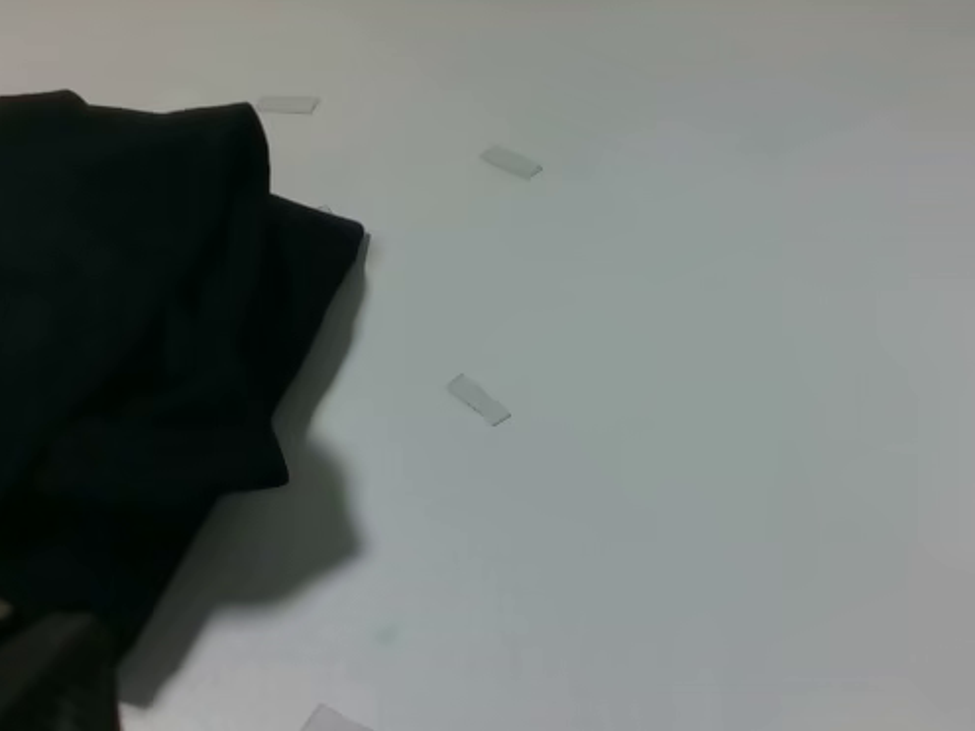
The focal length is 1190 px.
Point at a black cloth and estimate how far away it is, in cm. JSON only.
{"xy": [113, 295], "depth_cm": 43.9}
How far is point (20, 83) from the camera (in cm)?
65.1
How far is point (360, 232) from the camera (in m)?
0.545
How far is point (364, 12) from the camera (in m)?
0.670
